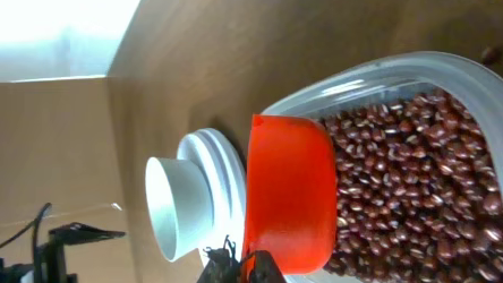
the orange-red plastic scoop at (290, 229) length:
5 cm
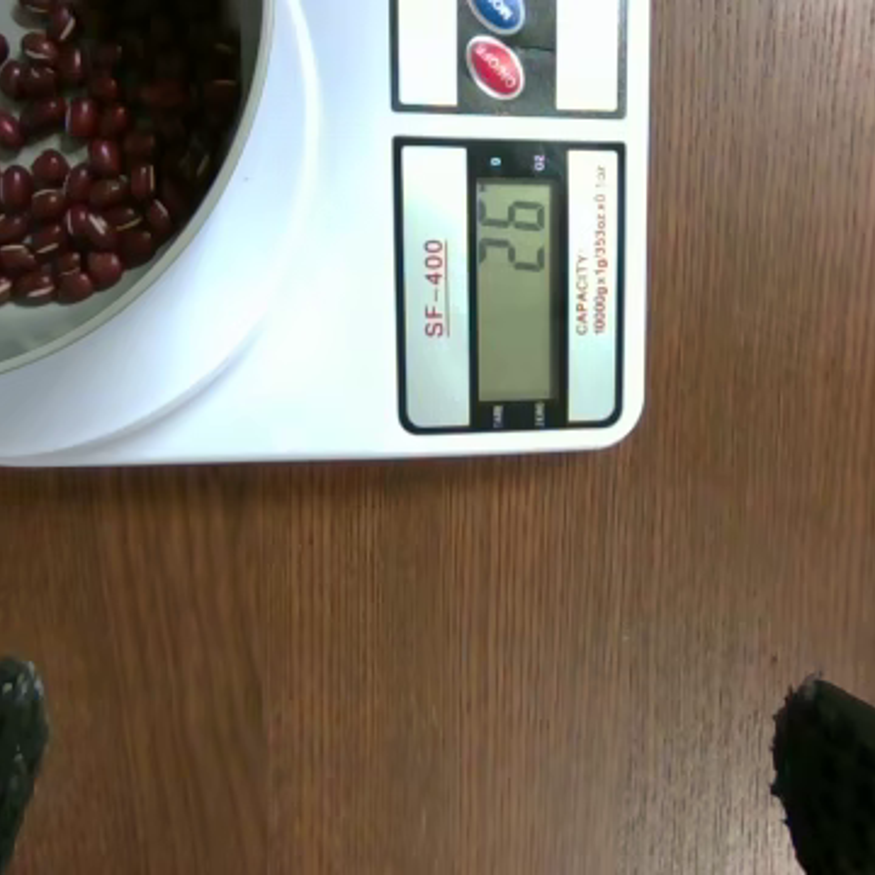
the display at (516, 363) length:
5 cm
